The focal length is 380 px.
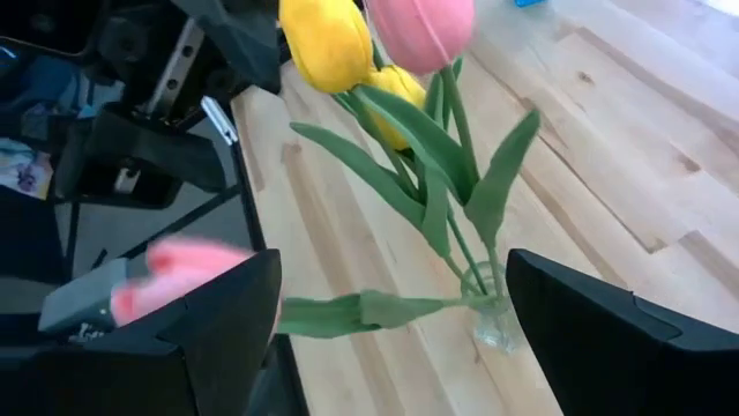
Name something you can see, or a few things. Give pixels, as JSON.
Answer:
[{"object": "flowers", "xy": [385, 73]}]

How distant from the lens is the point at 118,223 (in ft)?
6.949

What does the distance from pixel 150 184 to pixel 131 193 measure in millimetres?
13

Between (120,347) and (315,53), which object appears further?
(315,53)

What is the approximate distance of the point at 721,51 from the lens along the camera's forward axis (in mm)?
380

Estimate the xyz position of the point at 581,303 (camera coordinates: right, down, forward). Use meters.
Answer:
(0.043, 0.020, 0.075)

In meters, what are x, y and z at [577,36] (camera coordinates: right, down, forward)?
(0.260, -0.206, 0.458)

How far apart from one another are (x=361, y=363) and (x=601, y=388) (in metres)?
0.349

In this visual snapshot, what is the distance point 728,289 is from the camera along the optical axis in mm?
298

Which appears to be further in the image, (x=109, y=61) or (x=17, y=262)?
(x=17, y=262)

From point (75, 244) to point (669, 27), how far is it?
2770 millimetres

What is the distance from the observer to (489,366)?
343mm

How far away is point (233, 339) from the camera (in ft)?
0.249

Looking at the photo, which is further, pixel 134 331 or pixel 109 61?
pixel 109 61

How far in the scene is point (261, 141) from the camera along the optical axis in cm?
61.1

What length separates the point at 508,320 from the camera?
0.354m

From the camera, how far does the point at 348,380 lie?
38.9 cm
